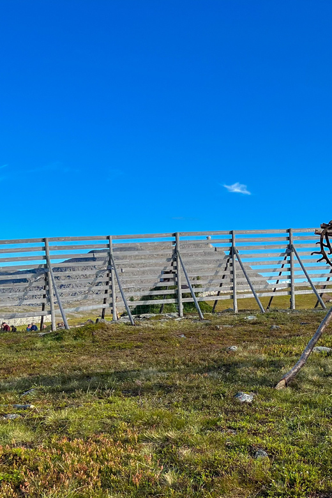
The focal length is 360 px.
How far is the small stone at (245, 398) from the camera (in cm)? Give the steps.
Opposite edges: (235, 395), (253, 399)
Actual size ≈ 28.2 cm
Apparent size = √((253 − 235)² + (399 − 395)²) = 18 px
Distance from the camera = focal length × actual size ÷ apparent size = 360 × 28.2 ÷ 18 = 564.0 cm
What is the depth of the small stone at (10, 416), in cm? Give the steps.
Opposite edges: (1, 417), (19, 416)
Actual size ≈ 26.2 cm
Apparent size = √((19 − 1)² + (417 − 416)²) = 18 px
Distance from the camera = focal length × actual size ÷ apparent size = 360 × 26.2 ÷ 18 = 524.0 cm
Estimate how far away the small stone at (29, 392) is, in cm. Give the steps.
Opposite edges: (21, 396), (36, 388)
Actual size ≈ 30.6 cm
Apparent size = √((36 − 21)² + (396 − 388)²) = 17 px
Distance from the camera = focal length × actual size ÷ apparent size = 360 × 30.6 ÷ 17 = 648.0 cm
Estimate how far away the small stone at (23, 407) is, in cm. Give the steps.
Opposite edges: (13, 407), (34, 407)
Actual size ≈ 32.5 cm
Apparent size = 34 − 13 = 21 px
Distance from the camera = focal length × actual size ÷ apparent size = 360 × 32.5 ÷ 21 = 557.1 cm
